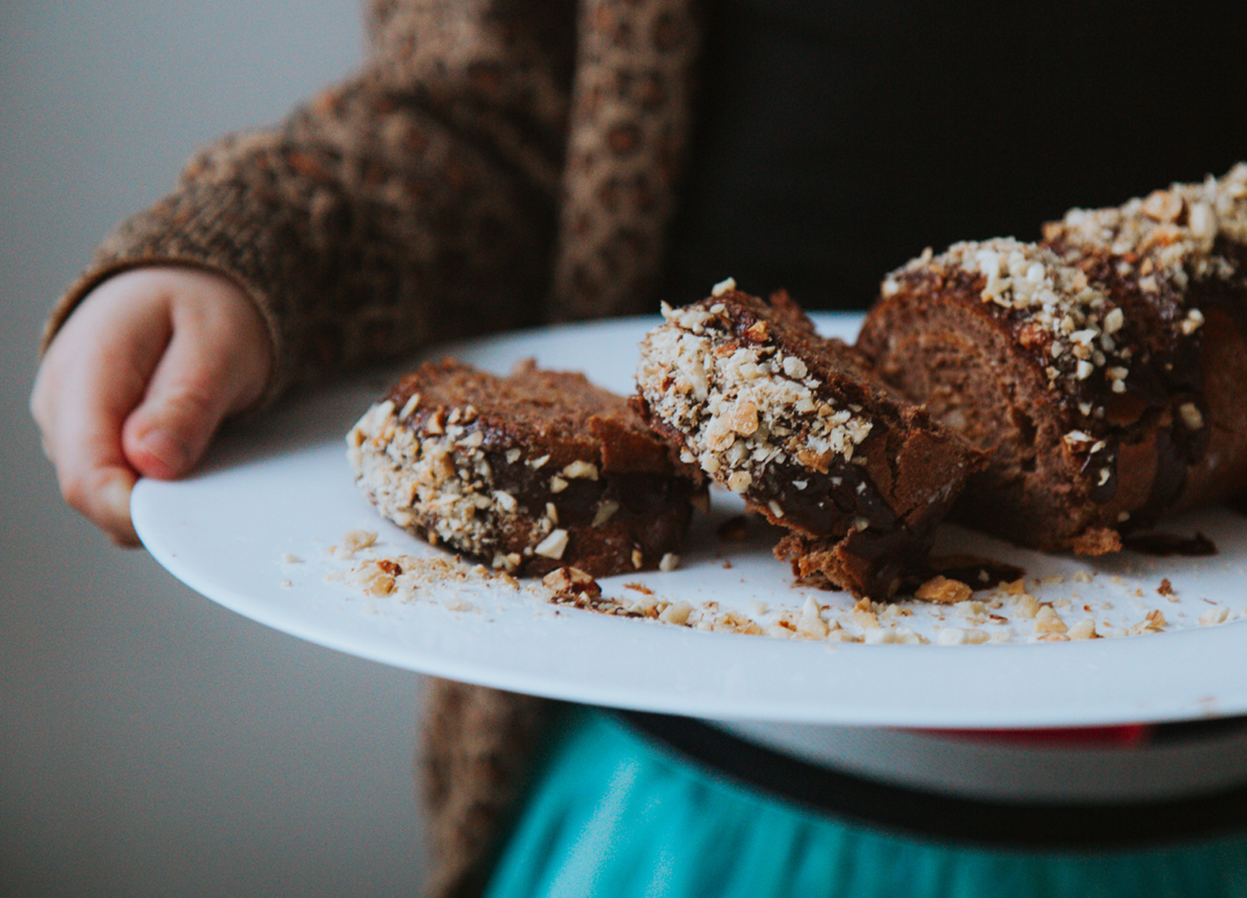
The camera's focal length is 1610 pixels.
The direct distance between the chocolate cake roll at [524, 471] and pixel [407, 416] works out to 0.030 m.
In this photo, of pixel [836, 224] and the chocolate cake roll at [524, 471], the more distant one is pixel [836, 224].
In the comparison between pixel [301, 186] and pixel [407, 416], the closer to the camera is pixel [407, 416].
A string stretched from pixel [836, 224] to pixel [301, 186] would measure 0.164 m.
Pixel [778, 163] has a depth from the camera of 0.499 m.
